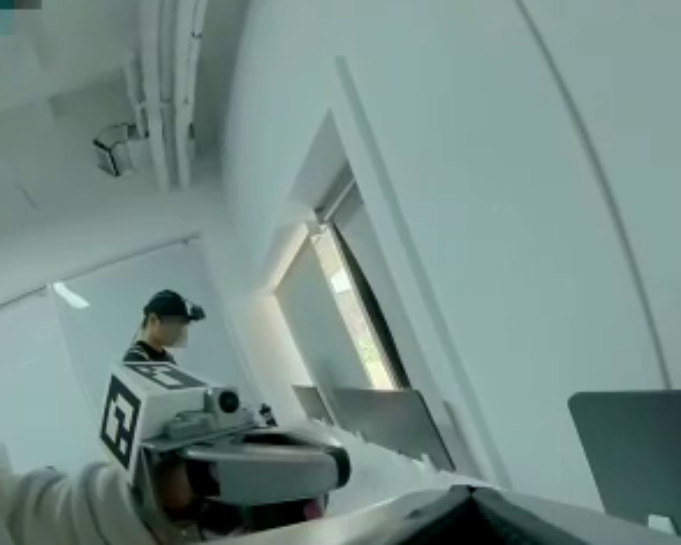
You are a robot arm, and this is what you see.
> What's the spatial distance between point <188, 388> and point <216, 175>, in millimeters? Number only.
3063
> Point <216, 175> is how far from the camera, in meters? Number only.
3.052
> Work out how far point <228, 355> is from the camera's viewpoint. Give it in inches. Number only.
107.0
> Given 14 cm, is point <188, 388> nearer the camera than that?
no
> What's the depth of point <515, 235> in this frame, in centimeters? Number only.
53.0
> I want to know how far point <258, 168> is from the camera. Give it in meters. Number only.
1.817
